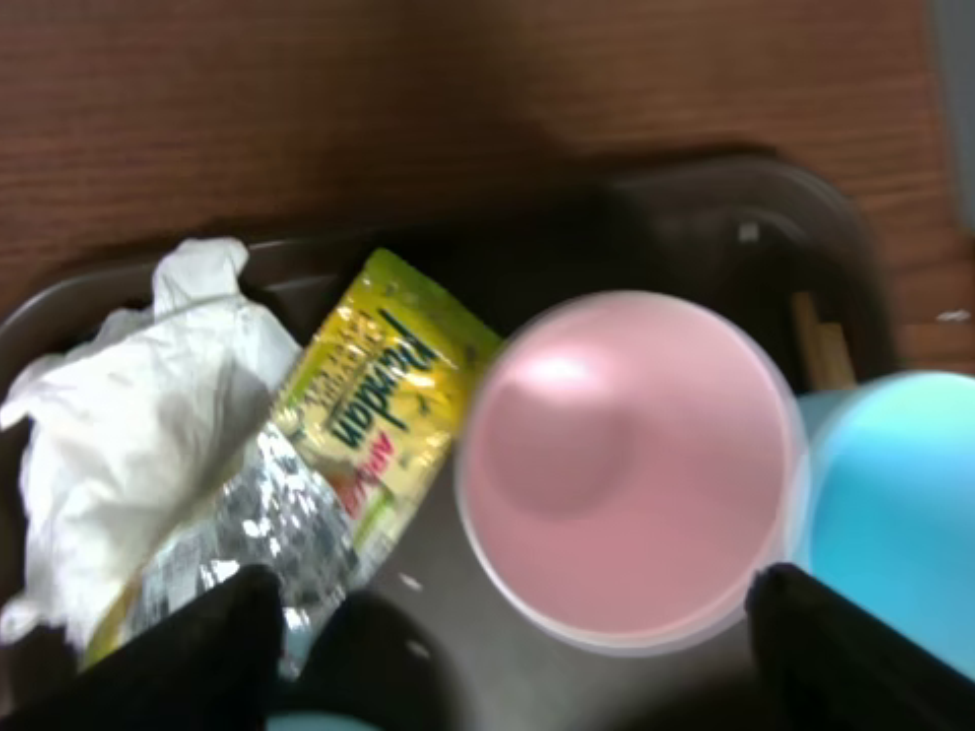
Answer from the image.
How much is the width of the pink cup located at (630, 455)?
Approx. 73 millimetres.
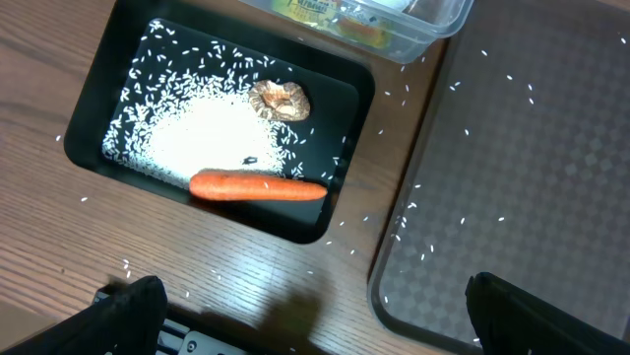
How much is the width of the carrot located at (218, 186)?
Approx. 25 millimetres.
